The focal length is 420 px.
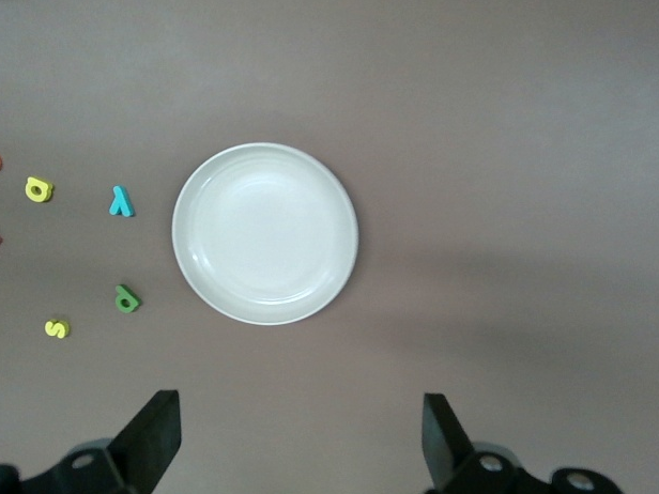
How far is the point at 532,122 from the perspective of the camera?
1.392 ft

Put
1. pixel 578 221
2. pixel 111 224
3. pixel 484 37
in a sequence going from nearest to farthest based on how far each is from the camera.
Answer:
pixel 484 37, pixel 578 221, pixel 111 224

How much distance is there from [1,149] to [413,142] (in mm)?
455

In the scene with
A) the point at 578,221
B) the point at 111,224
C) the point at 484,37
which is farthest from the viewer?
the point at 111,224

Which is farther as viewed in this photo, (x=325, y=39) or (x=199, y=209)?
(x=199, y=209)

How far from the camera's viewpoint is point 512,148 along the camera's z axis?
0.431 metres

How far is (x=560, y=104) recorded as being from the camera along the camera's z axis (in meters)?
0.419

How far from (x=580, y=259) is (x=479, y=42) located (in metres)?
0.256

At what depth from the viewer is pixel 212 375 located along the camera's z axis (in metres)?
0.509

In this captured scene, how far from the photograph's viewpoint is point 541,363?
47.9 centimetres

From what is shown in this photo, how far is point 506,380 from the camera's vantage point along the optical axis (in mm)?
486

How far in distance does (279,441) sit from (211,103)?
414mm

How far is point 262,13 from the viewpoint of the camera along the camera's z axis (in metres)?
0.417

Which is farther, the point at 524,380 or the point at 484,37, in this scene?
the point at 524,380

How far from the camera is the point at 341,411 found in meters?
0.509

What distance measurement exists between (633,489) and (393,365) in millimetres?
343

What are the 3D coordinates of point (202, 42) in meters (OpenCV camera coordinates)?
(-0.130, -0.211, 0.426)

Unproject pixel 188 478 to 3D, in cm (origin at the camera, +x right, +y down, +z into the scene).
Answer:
(-18.8, 30.9, 54.5)

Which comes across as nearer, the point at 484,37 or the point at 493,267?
the point at 484,37

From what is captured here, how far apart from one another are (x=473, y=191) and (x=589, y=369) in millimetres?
255

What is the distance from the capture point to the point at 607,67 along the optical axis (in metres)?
0.410

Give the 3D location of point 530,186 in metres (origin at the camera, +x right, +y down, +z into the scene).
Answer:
(0.214, -0.064, 0.438)

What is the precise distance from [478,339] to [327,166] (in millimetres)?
264
